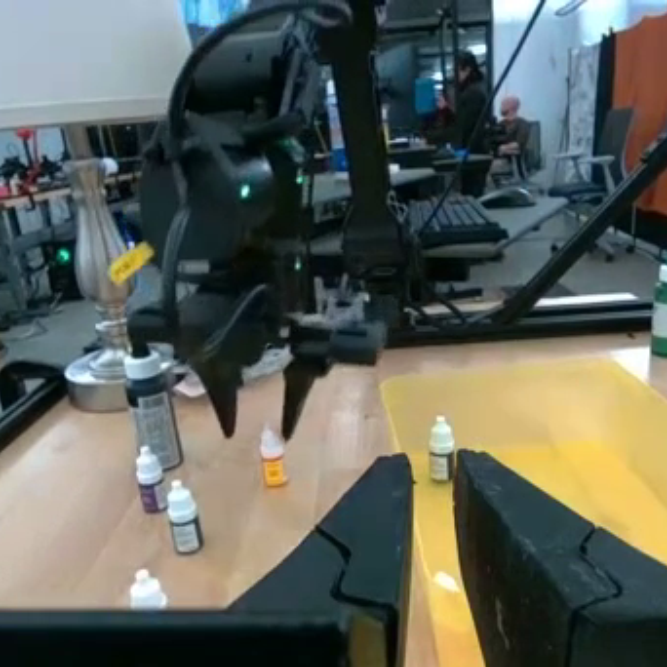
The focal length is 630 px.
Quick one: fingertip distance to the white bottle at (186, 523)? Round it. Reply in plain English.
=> The gap from the gripper tips to the white bottle at (186, 523) is around 33 centimetres.
